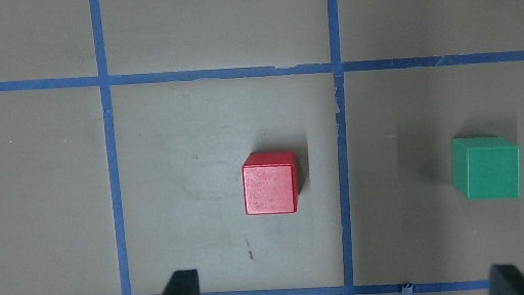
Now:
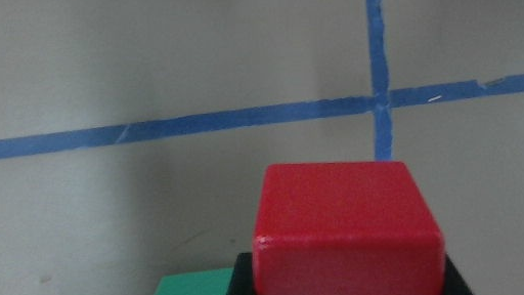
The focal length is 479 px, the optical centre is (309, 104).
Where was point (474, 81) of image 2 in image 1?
out of view
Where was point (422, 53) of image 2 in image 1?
out of view
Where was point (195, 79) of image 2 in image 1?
[479, 34]
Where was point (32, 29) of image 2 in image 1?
[399, 4]
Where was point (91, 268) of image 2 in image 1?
[409, 136]
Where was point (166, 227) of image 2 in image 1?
[452, 116]
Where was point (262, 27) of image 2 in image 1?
[518, 8]
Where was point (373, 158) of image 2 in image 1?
out of view
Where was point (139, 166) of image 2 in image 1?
[443, 80]
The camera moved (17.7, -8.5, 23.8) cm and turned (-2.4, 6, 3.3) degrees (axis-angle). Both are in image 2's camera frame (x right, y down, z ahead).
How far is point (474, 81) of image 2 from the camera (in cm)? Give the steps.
Match in image 1: out of view, so can't triangulate
Estimated depth ≈ 26.7 cm
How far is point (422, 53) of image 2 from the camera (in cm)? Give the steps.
Match in image 1: out of view, so can't triangulate
Estimated depth ≈ 26.3 cm
